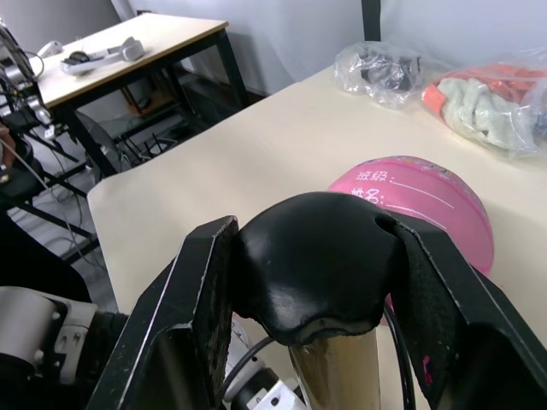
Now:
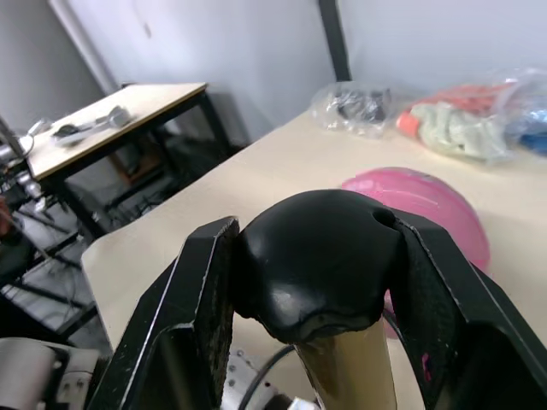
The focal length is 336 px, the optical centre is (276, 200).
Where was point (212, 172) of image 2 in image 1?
[223, 123]
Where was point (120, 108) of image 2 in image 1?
[133, 40]
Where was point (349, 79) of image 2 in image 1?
[379, 38]
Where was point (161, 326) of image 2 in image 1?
on the gripper
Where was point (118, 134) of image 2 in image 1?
[129, 68]
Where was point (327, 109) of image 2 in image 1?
[350, 71]
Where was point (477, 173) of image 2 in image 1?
[495, 164]
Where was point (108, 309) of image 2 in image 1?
[111, 251]
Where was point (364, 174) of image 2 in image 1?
[378, 163]
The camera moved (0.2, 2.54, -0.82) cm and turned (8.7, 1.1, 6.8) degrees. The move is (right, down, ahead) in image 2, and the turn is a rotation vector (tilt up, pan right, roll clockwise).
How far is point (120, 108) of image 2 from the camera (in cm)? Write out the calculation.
Same point in image 1: (133, 40)
Lens distortion: small
With the camera's turn undone = (133, 40) rotated by (-8.7, -1.1, -6.8) degrees = (119, 115)
Shift in y = 115 - 108 = 7 px, too small to triangulate
Depth ≈ 139.5 cm
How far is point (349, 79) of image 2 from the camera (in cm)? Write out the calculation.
Same point in image 1: (379, 38)
Lens distortion: small
With the camera's turn undone = (379, 38) rotated by (-8.7, -1.1, -6.8) degrees = (350, 88)
Shift in y = 88 - 79 = 9 px, too small to triangulate
Depth ≈ 104.8 cm
